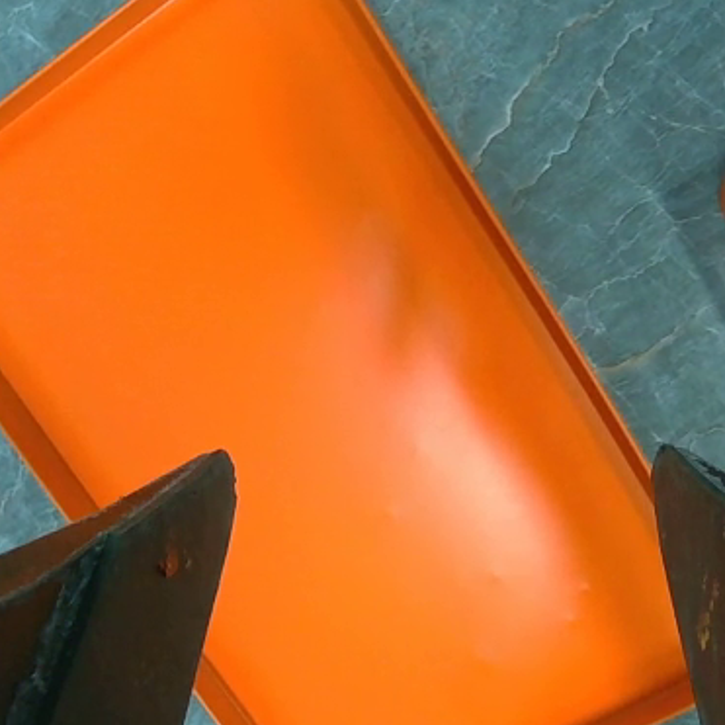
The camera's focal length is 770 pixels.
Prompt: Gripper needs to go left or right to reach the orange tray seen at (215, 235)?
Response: left

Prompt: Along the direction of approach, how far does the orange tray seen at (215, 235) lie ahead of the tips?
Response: 13.7 centimeters

